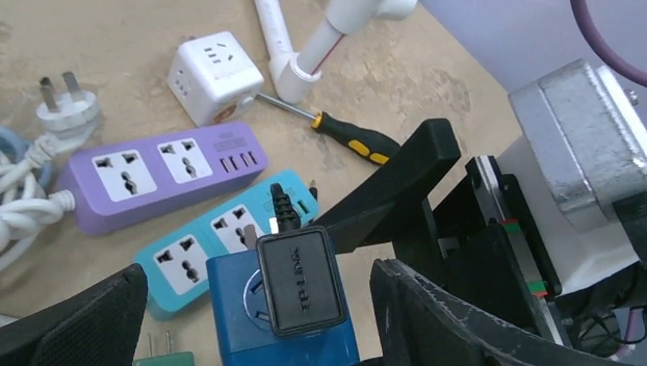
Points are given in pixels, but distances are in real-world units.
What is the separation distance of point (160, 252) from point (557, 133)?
255 mm

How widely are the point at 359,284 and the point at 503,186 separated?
24.5 centimetres

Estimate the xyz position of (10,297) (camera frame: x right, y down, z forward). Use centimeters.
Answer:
(-20.2, 7.4, 27.0)

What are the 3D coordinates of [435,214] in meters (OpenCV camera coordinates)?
(0.055, 0.016, 0.226)

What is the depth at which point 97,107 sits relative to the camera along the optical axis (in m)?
0.261

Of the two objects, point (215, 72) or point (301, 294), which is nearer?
point (301, 294)

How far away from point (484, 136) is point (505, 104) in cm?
9.5

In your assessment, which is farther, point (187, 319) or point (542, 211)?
point (187, 319)

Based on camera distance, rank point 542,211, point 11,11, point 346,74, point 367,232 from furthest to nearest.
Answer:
point 346,74 → point 11,11 → point 367,232 → point 542,211

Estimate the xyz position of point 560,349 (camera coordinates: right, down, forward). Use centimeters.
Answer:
(4.1, 2.9, 7.9)

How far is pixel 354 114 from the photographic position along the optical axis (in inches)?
19.88

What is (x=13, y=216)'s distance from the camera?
220 mm

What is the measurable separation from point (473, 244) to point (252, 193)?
0.687ft

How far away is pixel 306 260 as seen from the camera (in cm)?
15.5

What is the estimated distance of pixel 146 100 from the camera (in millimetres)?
382

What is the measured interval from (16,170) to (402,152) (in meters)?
0.230

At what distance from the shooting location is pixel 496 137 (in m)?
0.625

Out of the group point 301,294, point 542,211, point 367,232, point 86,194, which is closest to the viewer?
point 301,294

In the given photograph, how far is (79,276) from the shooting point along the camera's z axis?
11.65 inches

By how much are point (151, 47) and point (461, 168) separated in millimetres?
377

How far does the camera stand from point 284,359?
185mm

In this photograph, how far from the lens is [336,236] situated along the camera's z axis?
0.759 ft

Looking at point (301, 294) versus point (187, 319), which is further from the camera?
point (187, 319)
